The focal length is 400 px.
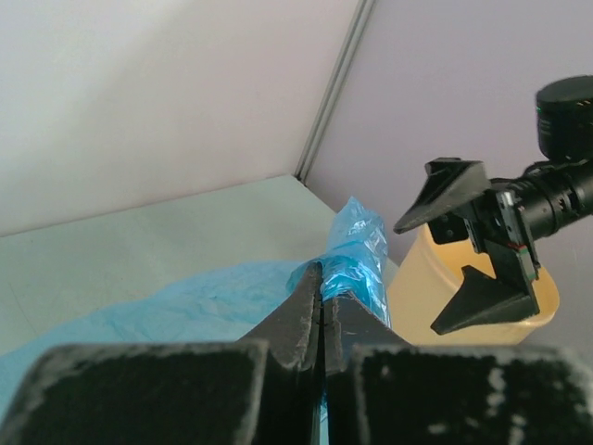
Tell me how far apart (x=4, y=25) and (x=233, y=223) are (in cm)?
48.7

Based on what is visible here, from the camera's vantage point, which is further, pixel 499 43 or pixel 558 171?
pixel 499 43

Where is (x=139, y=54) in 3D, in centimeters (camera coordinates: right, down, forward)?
(-24.0, -25.9, 63.0)

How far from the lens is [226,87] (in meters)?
0.786

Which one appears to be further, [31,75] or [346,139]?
[346,139]

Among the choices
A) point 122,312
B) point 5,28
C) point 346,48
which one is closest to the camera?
point 5,28

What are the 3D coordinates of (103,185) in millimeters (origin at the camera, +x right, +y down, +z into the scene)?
(-341, -65, 733)

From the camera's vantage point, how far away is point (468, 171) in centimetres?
30.1

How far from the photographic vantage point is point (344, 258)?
0.138 meters

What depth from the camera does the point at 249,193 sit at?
975 mm

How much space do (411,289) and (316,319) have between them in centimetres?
55.2

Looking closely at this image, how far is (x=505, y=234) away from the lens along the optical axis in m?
0.326

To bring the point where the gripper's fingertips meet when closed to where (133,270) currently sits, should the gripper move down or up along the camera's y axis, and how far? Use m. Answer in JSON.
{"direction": "down", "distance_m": 0.062}

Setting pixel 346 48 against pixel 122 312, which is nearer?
pixel 122 312

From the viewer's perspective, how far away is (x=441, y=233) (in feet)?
1.352

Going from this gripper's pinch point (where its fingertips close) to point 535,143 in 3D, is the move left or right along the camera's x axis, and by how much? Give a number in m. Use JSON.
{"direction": "right", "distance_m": 0.451}

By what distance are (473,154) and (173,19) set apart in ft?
2.032

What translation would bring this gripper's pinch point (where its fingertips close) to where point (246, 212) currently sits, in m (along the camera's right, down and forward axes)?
(-0.123, -0.040, 0.765)

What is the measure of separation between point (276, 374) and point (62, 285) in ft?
2.251

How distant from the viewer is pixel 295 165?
111.9cm

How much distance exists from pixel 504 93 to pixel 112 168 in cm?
74.7

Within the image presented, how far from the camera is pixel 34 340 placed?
1.794ft

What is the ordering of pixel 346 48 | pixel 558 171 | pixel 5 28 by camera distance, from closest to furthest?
pixel 558 171 → pixel 5 28 → pixel 346 48

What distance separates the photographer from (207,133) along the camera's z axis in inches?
32.50

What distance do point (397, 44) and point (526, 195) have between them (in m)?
0.669

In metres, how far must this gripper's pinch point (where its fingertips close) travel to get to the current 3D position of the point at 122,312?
0.557

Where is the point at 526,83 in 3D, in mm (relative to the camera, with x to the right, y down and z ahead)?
(436, -262, 716)
